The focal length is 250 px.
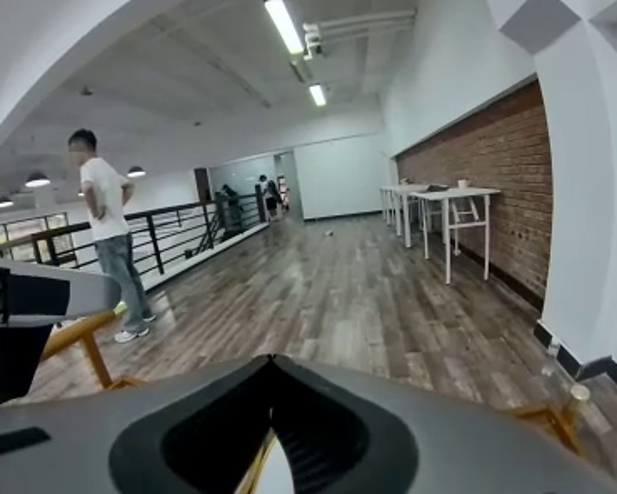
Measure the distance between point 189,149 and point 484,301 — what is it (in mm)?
5887

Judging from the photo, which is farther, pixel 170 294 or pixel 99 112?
pixel 99 112

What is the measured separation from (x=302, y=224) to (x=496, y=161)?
4290 millimetres

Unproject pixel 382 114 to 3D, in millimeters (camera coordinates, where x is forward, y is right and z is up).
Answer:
(5300, 1753, 2976)

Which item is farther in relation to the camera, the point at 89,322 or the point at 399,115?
the point at 399,115

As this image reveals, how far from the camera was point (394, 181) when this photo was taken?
5.530 meters

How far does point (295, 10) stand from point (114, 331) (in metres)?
4.074

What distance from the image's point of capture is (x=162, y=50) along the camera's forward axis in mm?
2474

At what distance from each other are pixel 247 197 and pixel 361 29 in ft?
12.621

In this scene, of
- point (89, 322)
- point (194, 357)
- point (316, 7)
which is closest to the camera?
point (89, 322)

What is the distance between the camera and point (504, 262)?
1861 millimetres

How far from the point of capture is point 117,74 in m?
2.550

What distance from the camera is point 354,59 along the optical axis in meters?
3.774

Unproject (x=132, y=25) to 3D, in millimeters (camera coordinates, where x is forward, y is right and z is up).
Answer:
(979, -1017, 1347)

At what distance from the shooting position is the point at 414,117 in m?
3.396

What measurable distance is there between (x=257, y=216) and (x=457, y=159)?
13.197 feet

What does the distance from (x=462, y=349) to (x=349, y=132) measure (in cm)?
514.5

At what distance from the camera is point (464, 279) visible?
2.102 meters

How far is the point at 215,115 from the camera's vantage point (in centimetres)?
502.7

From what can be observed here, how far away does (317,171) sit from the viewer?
553.8cm

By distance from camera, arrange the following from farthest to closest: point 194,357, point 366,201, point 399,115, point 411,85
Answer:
point 366,201 → point 399,115 → point 411,85 → point 194,357

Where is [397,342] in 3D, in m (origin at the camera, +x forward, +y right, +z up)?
(1.445, 0.535, -0.566)

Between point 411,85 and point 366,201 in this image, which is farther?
point 366,201
